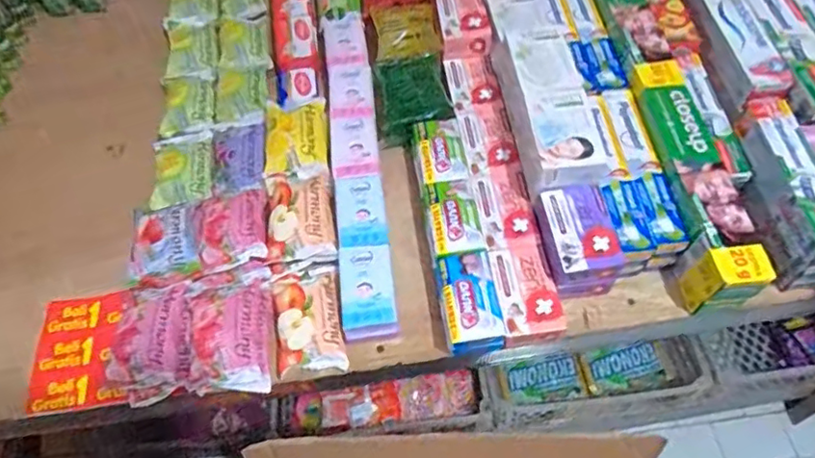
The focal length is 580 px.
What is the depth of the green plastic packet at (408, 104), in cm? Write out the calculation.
Edge pixels: (392, 60), (406, 144)
Real span ≈ 9.7 cm
Span in pixels = √((406 - 392)² + (144 - 60)²) = 85 px
Depth = focal length · real span / span in pixels = 580 · 9.7 / 85 = 66.2 cm
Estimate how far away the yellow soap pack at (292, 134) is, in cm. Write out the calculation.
Edge pixels: (303, 104), (303, 178)
Real span ≈ 8.1 cm
Span in pixels = 178 - 104 = 74 px
Depth = focal length · real span / span in pixels = 580 · 8.1 / 74 = 63.5 cm
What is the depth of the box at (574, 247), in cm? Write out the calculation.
Edge pixels: (568, 186), (595, 293)
Real span ≈ 10.4 cm
Span in pixels = √((595 - 568)² + (293 - 186)²) = 110 px
Depth = focal length · real span / span in pixels = 580 · 10.4 / 110 = 54.8 cm
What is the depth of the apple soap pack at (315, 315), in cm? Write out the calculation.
Edge pixels: (301, 269), (316, 378)
Real span ≈ 10.4 cm
Span in pixels = √((316 - 301)² + (378 - 269)²) = 110 px
Depth = focal length · real span / span in pixels = 580 · 10.4 / 110 = 54.8 cm
